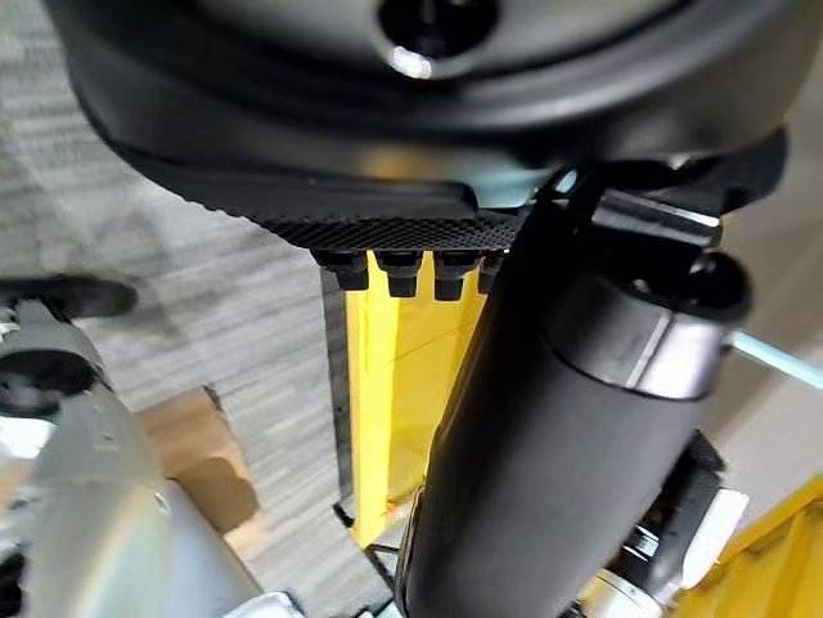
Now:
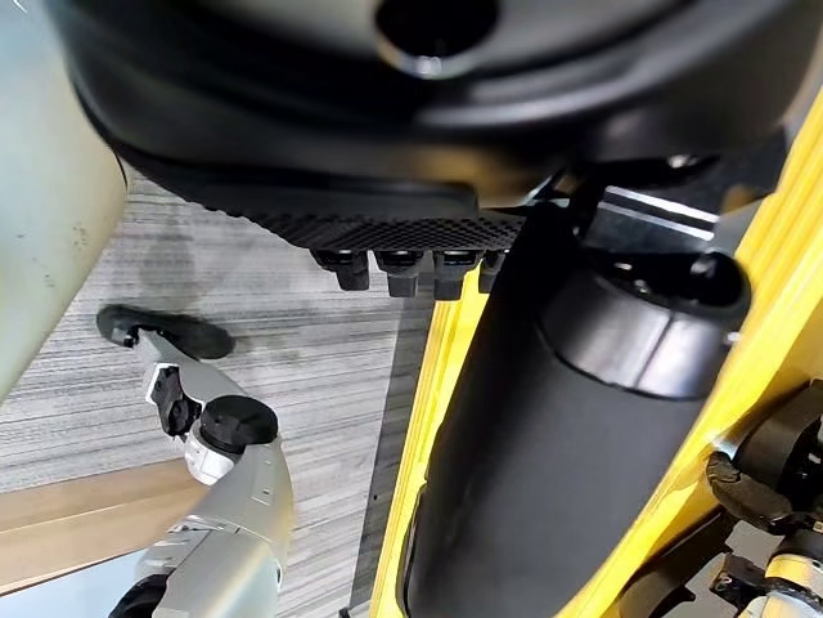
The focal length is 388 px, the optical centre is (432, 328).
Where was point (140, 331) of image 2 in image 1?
[21, 302]
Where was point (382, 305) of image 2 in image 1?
hidden
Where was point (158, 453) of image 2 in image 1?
hidden
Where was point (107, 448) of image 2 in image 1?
hidden
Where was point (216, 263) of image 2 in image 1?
[81, 212]
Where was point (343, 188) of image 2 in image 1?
on the gripper
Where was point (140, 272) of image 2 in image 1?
out of view
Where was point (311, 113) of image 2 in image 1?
on the gripper
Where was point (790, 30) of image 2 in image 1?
on the gripper
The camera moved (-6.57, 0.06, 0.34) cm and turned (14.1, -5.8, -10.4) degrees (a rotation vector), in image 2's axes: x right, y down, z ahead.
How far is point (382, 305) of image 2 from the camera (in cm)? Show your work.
In image 1: hidden, so can't triangulate
Estimated depth ~ 78.5 cm
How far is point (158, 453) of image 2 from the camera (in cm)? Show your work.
In image 1: hidden, so can't triangulate
Estimated depth ~ 71.4 cm
